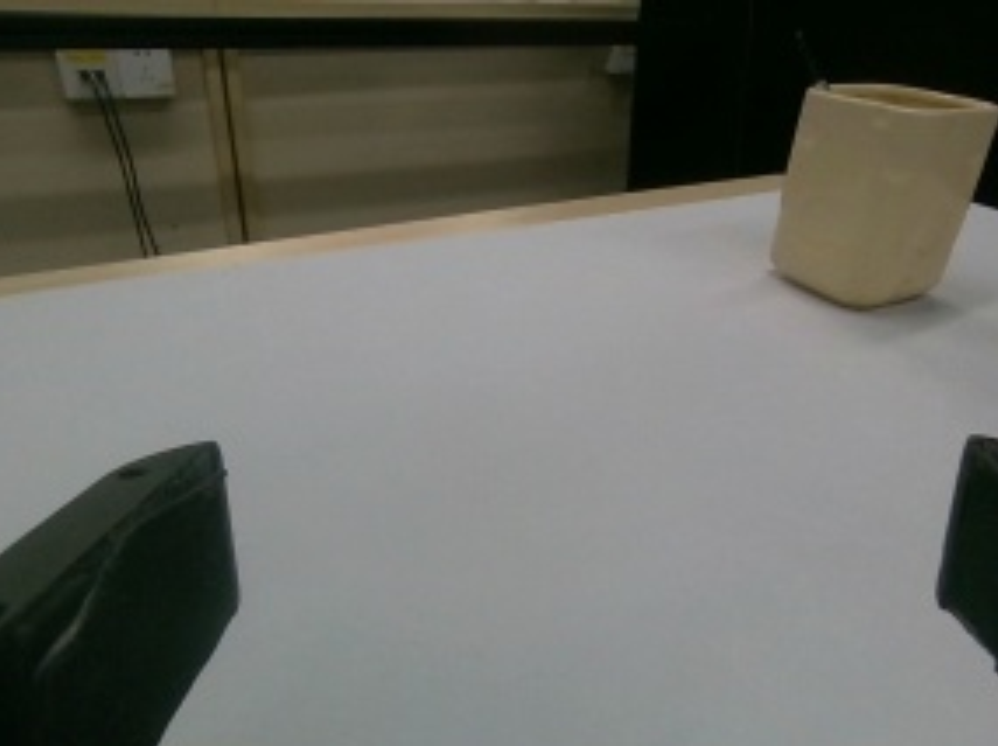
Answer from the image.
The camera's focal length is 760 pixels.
Prompt: Someone facing the camera is told to glance toward the cup. With 12 o'clock straight ahead, should they glance nearer 3 o'clock or 9 o'clock?
Response: 9 o'clock

Prompt: Would the cup appear on the right or left if this photo were shown unmirrored?
Response: right

